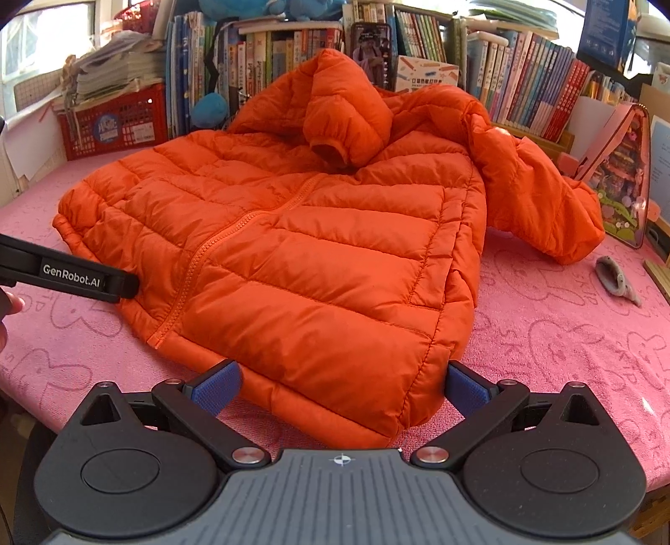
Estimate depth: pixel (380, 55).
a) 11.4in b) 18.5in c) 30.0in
b
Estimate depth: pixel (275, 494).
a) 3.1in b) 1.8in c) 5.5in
b
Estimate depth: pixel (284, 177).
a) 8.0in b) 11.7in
b
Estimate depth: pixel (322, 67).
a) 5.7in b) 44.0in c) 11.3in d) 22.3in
c
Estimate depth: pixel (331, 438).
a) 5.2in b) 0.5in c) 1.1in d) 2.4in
a
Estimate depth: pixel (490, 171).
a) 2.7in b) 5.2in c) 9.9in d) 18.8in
c
